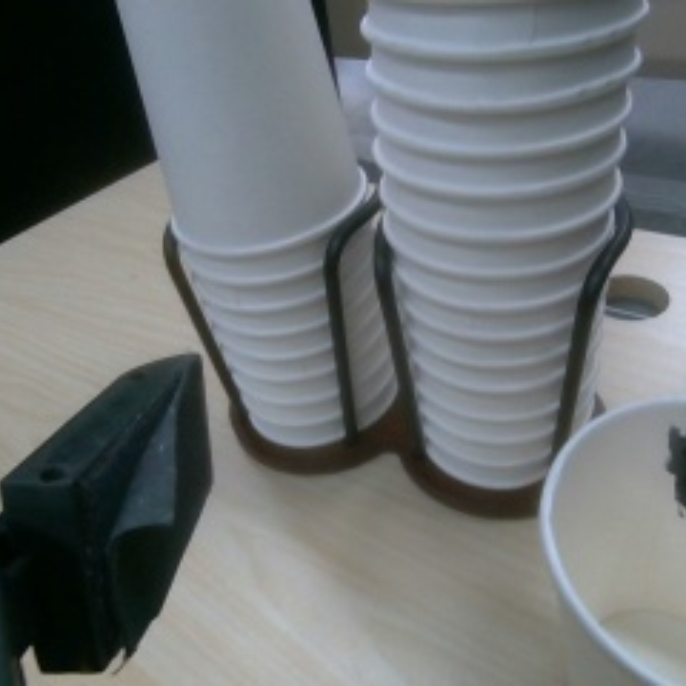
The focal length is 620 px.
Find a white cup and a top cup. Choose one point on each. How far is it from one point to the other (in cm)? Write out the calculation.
White cup: at (664, 618), depth ≈ 24.0 cm
Top cup: at (244, 110), depth ≈ 22.1 cm
Gap in the image plane ≈ 24.8 cm
Depth gap = 24.0 - 22.1 = 1.9 cm
Total distance = sqrt(gap in the image plane^2 + depth gap^2) = sqrt(24.8^2 + 1.9^2) = 24.9 cm
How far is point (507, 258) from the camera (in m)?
0.206
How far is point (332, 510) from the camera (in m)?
0.303
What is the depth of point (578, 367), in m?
0.236
